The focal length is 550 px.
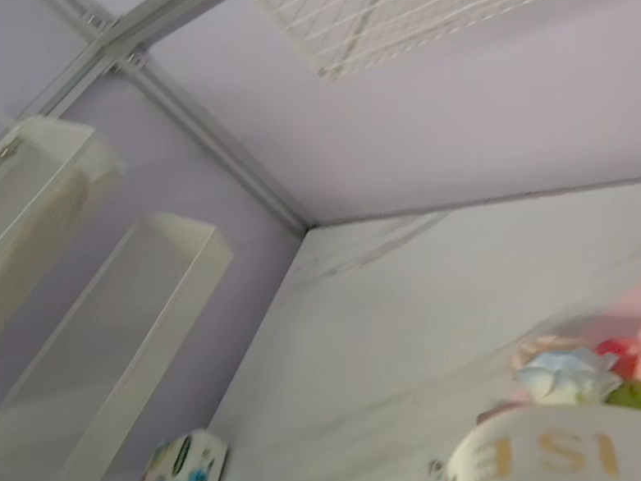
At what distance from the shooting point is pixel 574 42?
18.56 inches

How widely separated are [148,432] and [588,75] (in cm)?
70.8

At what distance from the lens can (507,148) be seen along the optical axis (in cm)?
62.0

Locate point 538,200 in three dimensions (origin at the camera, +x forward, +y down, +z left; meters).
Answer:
(0.623, -0.045, -0.263)

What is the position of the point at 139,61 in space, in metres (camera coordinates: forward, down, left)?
(0.823, -0.234, 0.238)

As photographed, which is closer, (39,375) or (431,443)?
(431,443)

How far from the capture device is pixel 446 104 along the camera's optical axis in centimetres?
61.5

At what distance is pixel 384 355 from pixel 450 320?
0.305ft

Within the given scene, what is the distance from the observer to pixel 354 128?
733mm

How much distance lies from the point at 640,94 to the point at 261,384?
0.594 m

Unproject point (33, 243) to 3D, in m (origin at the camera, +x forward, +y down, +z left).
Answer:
(0.628, -0.001, 0.274)

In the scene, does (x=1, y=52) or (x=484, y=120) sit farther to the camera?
(x=1, y=52)

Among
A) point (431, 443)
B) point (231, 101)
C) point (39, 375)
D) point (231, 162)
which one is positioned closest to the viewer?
point (431, 443)

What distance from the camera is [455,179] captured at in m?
0.710

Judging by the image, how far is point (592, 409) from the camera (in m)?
0.085

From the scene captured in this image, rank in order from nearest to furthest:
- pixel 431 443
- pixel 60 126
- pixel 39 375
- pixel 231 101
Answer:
pixel 431 443 < pixel 60 126 < pixel 39 375 < pixel 231 101

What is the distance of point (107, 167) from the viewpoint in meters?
0.680

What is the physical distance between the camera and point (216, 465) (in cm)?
74.7

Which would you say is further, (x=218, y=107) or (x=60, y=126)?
(x=218, y=107)

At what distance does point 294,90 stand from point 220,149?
20.8 cm

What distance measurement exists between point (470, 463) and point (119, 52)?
811 mm

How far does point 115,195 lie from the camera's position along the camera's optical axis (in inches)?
32.32

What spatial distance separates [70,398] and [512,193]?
22.40 inches
